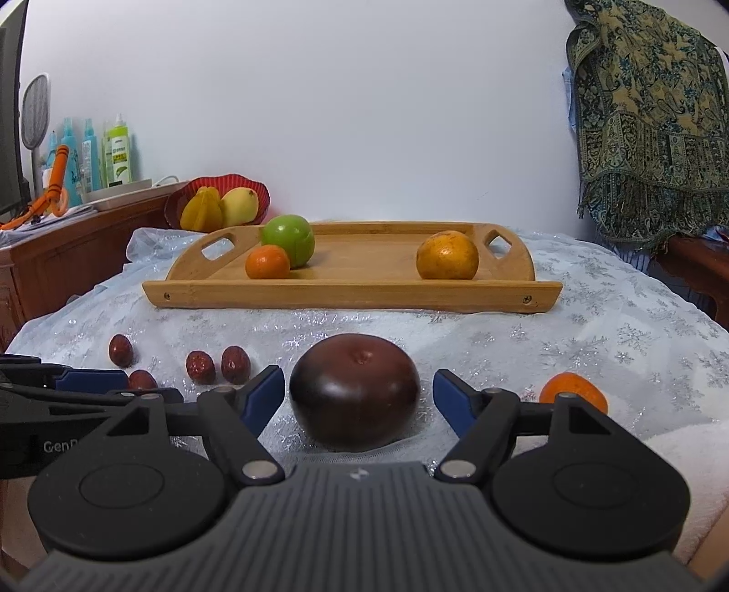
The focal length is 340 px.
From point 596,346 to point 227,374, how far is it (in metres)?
0.261

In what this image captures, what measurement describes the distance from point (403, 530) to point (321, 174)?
0.756m

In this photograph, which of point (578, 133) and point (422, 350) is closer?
point (422, 350)

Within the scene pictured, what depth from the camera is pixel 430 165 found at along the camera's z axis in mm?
698

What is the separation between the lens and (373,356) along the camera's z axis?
15.8cm

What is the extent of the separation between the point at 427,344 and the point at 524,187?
62.9cm

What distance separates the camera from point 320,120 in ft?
2.242

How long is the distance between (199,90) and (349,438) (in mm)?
867

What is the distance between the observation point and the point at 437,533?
0.041m

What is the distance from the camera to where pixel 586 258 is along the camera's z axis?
41.6 cm

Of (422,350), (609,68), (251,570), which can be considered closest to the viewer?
(251,570)

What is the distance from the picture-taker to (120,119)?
1.890 ft

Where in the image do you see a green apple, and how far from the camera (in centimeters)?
(288, 239), 33.7 centimeters

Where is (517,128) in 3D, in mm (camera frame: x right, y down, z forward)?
(349, -363, 639)

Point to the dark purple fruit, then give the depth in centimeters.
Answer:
[354, 392], 14.2 centimeters

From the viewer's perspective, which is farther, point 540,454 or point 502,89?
point 502,89

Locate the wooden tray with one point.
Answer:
(351, 291)

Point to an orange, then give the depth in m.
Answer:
(448, 255), 0.259 m

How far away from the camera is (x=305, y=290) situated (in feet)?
0.875

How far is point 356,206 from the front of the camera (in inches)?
29.51

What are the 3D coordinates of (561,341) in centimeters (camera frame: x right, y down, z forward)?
(14.8, 3.7, 21.8)
